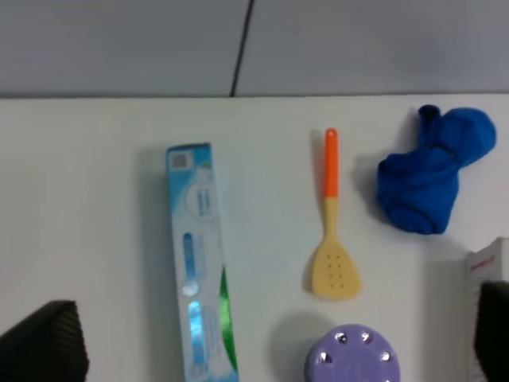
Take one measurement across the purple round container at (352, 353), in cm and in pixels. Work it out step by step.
Actual size ≈ 7.3 cm
Edges: (308, 352), (394, 352)
Size in the image = 394 − 308 = 86 px
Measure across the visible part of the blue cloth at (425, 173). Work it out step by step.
Actual size ≈ 14.8 cm
Edges: (395, 225), (464, 108)
Size in the image = √((464 − 395)² + (225 − 108)²) = 136 px
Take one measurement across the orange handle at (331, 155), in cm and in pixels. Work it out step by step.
Actual size ≈ 7.6 cm
Edges: (331, 128), (331, 196)
Size in the image = 196 − 128 = 68 px
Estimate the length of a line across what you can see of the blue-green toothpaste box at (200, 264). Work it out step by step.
Actual size ≈ 4.0 cm
Edges: (175, 267), (222, 262)
Size in the image = √((222 − 175)² + (267 − 262)²) = 47 px
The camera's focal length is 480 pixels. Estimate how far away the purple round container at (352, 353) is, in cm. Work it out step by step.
Depth = focal length × actual size / size in the image = 480 × 7.3 / 86 = 40.7 cm
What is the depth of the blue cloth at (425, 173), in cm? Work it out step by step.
Depth = focal length × actual size / size in the image = 480 × 14.8 / 136 = 52.2 cm
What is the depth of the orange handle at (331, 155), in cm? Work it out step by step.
Depth = focal length × actual size / size in the image = 480 × 7.6 / 68 = 53.6 cm
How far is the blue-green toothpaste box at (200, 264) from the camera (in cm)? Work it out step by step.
Depth = focal length × actual size / size in the image = 480 × 4.0 / 47 = 40.9 cm
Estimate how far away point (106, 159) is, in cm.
47.9
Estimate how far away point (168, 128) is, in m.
0.502
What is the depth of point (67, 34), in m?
0.416
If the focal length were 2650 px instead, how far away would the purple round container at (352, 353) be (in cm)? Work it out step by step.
Depth = focal length × actual size / size in the image = 2650 × 7.3 / 86 = 224.9 cm
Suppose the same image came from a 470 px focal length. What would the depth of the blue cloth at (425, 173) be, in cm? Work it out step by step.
Depth = focal length × actual size / size in the image = 470 × 14.8 / 136 = 51.1 cm
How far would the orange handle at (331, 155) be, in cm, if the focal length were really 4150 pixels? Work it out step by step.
Depth = focal length × actual size / size in the image = 4150 × 7.6 / 68 = 463.8 cm
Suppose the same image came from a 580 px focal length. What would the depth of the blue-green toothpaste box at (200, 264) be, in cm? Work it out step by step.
Depth = focal length × actual size / size in the image = 580 × 4.0 / 47 = 49.4 cm
